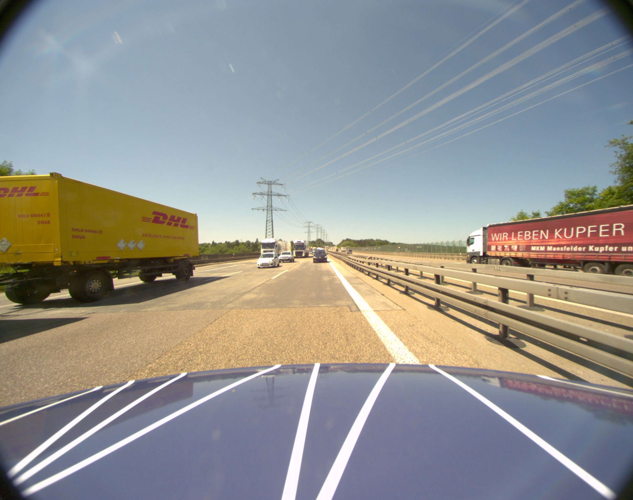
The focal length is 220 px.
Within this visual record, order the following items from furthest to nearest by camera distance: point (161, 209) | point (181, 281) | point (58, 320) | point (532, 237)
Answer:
point (532, 237) → point (181, 281) → point (161, 209) → point (58, 320)

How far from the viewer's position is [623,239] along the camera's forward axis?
1134 centimetres

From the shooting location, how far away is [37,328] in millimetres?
5327

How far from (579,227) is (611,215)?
4.98 ft

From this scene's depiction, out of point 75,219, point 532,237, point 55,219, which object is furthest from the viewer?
point 532,237

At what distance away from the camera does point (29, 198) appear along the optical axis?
21.5 feet

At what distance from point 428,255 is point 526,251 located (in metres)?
35.5

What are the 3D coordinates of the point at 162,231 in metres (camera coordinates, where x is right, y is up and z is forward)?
(-7.56, 1.05, 10.83)

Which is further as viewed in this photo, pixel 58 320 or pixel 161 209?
pixel 161 209

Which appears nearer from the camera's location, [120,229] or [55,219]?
[55,219]

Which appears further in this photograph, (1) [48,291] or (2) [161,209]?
(2) [161,209]

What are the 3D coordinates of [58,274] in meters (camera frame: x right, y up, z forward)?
(-8.36, -0.71, 7.15)

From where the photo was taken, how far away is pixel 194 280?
45.1 ft

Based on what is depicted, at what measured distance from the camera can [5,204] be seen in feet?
21.6

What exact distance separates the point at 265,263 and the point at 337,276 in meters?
9.13

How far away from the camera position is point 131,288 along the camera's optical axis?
11.3 metres

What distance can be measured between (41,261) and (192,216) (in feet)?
23.7

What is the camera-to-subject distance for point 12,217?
21.5 ft

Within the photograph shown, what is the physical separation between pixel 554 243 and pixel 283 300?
18.4 meters

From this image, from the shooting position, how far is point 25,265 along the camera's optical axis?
260 inches

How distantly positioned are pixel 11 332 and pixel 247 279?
892cm

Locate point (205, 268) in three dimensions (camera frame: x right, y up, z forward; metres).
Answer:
(-12.01, -1.74, 23.86)

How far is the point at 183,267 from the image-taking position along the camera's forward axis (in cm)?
1243
